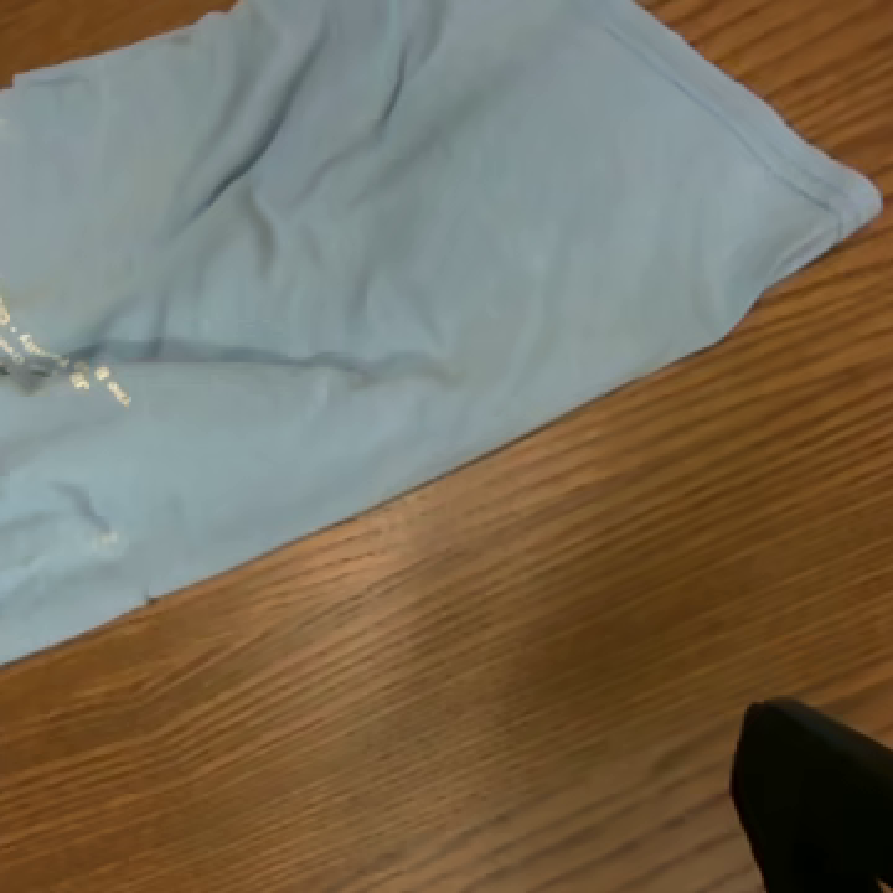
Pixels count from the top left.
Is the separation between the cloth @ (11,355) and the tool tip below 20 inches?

yes

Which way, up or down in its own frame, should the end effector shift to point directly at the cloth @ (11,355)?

down

